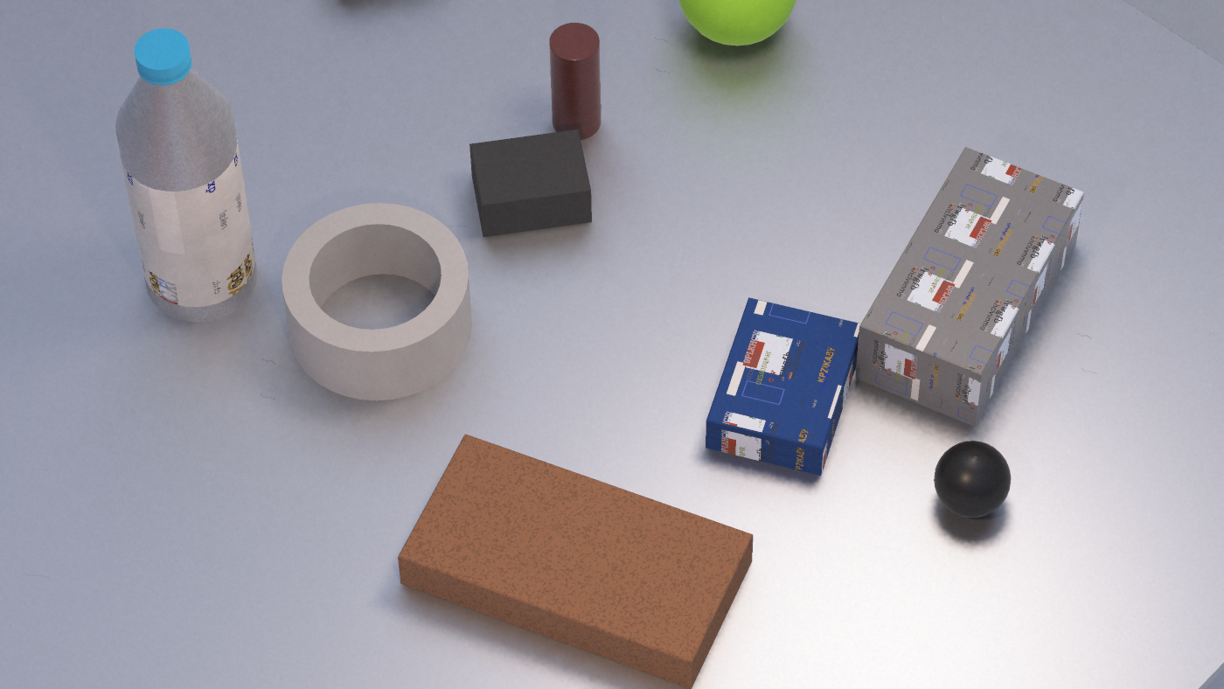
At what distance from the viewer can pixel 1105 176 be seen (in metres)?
2.11

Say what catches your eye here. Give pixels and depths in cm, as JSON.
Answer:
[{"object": "ball", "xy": [972, 479], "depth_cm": 193.2}]

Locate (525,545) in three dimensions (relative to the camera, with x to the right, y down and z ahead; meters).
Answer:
(-0.048, 0.110, 1.922)

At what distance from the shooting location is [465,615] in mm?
1930

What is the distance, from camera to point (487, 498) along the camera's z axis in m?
1.94

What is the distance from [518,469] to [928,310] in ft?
0.82

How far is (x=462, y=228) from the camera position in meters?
2.09

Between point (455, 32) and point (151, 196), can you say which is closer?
point (151, 196)

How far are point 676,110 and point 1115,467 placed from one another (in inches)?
14.23

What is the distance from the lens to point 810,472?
1981 mm

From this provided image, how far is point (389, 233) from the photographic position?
6.682 ft

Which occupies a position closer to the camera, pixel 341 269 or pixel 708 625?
pixel 708 625

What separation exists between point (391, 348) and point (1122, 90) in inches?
19.49

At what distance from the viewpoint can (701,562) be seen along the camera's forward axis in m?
1.91

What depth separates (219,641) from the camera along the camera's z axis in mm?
1922

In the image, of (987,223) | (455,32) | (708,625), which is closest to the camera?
(708,625)

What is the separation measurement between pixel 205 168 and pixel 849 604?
0.43m

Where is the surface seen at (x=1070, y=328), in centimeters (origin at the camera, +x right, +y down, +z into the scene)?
(26.7, -0.9, 204.1)
